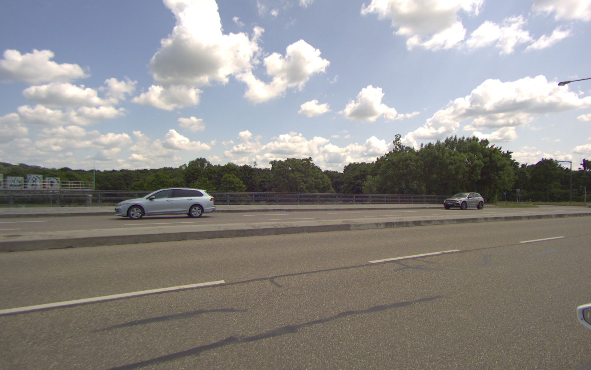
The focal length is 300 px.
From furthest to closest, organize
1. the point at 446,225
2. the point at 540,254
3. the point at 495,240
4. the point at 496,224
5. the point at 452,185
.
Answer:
1. the point at 452,185
2. the point at 496,224
3. the point at 446,225
4. the point at 495,240
5. the point at 540,254

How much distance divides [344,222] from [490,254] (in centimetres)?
452

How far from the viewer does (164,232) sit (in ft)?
24.5

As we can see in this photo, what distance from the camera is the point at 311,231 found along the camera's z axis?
350 inches

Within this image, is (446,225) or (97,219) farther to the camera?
(97,219)

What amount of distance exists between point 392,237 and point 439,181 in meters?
39.5

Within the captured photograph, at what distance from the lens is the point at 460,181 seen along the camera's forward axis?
4446 cm

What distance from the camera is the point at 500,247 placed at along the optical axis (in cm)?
747

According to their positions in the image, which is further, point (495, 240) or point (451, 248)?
point (495, 240)

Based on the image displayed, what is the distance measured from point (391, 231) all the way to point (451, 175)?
4171cm

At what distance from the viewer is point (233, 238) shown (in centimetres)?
762

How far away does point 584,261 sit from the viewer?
20.4ft

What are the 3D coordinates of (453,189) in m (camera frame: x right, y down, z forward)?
(21.29, 0.26, 41.51)

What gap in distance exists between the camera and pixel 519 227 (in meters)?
11.3

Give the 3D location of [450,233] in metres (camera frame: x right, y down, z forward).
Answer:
(4.70, 1.38, 9.34)

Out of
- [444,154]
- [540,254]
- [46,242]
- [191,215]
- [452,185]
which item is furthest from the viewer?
[452,185]

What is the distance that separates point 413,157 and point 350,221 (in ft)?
128

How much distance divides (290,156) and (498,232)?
223 ft

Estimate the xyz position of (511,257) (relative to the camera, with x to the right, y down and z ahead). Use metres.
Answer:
(4.53, 1.43, 6.44)

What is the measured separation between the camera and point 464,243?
7.87m

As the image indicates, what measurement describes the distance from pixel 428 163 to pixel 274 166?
39523mm

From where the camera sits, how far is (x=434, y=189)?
46407mm

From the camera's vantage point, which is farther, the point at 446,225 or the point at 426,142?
the point at 426,142
